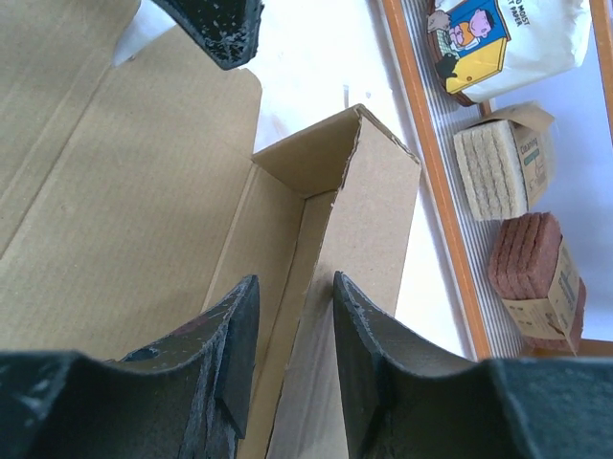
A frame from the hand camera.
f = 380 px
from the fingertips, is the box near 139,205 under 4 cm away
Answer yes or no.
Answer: No
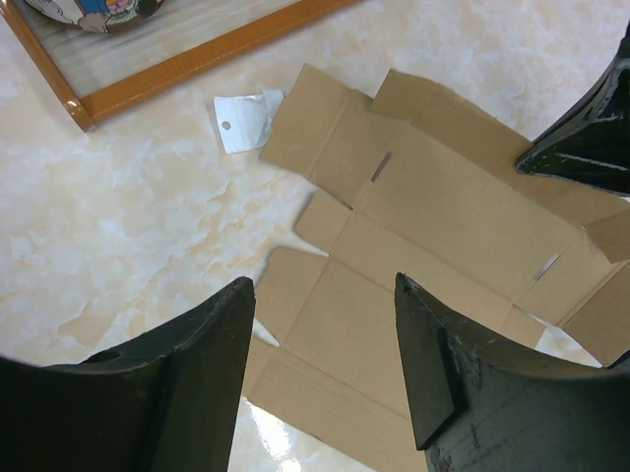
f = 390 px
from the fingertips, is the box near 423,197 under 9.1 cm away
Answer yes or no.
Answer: No
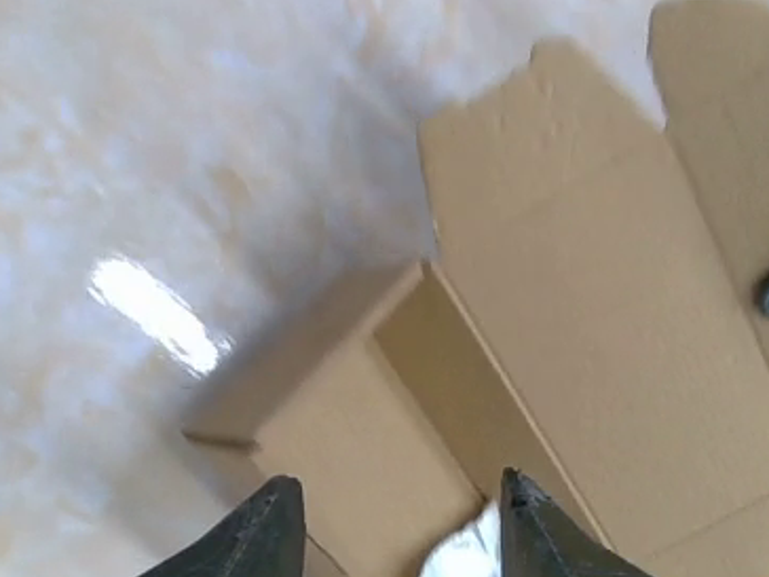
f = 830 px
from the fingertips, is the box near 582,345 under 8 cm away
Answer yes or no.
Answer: No
